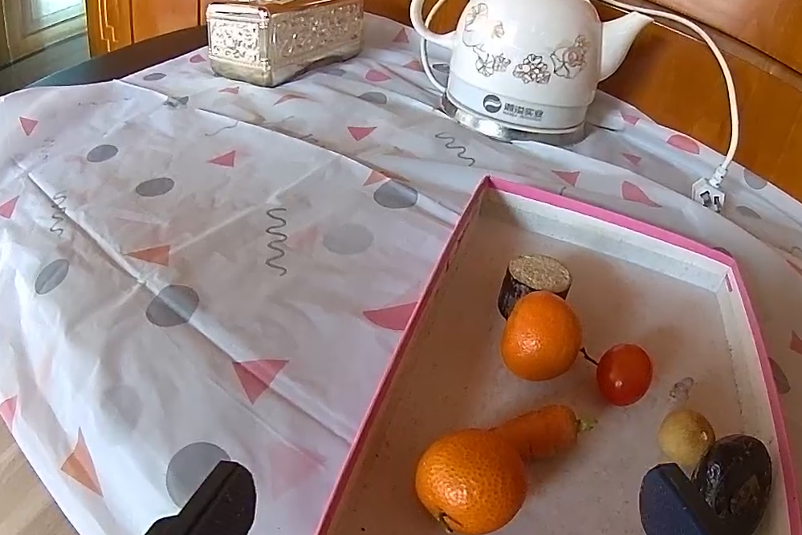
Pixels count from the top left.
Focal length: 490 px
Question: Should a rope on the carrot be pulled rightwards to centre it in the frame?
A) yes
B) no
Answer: B

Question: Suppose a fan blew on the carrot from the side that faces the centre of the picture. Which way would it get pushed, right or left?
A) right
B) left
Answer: A

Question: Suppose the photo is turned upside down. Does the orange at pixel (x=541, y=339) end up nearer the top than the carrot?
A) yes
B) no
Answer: B

